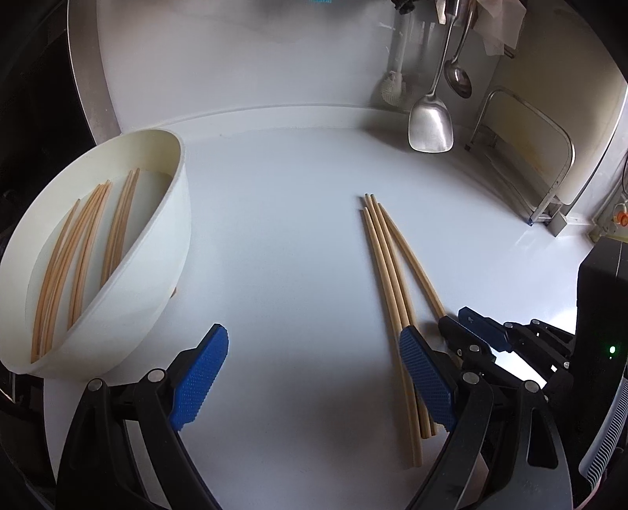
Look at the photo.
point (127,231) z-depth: 18.4 centimetres
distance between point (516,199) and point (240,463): 51.9 centimetres
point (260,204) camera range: 24.4 centimetres
